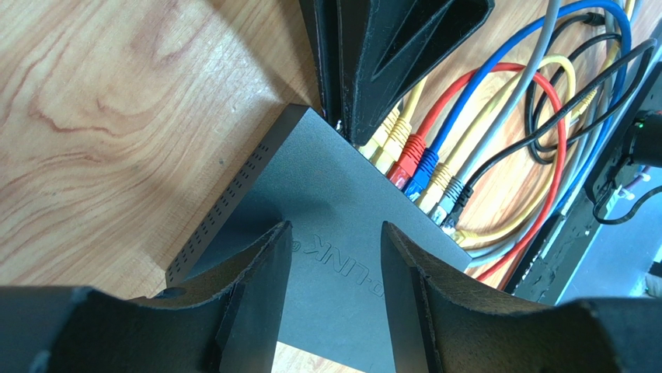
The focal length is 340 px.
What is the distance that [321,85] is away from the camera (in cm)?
15.2

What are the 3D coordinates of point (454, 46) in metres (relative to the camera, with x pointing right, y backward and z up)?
(0.050, -0.140, 0.060)

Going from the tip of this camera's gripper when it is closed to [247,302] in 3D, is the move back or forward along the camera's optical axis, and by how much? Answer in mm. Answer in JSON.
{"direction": "back", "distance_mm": 71}

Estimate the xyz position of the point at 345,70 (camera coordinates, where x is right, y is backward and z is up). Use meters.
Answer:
(0.003, -0.132, 0.047)

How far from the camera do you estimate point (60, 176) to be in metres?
0.125

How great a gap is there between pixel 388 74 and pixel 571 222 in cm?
38.7

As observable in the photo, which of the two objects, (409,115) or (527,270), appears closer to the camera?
(409,115)

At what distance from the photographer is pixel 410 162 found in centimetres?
19.0

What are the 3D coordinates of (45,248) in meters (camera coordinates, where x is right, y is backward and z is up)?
(-0.113, -0.129, -0.023)

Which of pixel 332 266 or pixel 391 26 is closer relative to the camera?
pixel 391 26

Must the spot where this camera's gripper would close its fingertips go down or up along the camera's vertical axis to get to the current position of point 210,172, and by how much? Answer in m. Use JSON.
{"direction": "up", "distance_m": 0.026}

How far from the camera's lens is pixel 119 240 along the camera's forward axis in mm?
142

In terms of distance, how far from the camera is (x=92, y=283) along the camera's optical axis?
14.1cm

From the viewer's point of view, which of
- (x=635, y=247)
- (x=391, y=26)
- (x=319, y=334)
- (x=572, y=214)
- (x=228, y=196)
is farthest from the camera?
(x=635, y=247)

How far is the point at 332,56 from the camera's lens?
0.140 m

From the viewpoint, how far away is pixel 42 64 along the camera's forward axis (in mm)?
114

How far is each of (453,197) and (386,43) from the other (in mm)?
118

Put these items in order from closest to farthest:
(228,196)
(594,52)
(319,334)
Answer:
(228,196) → (319,334) → (594,52)

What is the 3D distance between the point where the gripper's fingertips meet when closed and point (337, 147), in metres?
0.038

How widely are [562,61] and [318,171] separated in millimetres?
238

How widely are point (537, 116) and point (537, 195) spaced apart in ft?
0.267

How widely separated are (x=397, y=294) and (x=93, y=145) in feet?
0.413

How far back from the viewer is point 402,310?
0.099m

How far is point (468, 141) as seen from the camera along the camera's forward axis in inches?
9.72

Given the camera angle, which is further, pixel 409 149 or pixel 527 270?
pixel 527 270

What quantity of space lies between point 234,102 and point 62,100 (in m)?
0.062

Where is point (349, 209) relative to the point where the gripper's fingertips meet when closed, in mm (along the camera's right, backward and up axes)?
(7, -16, 9)
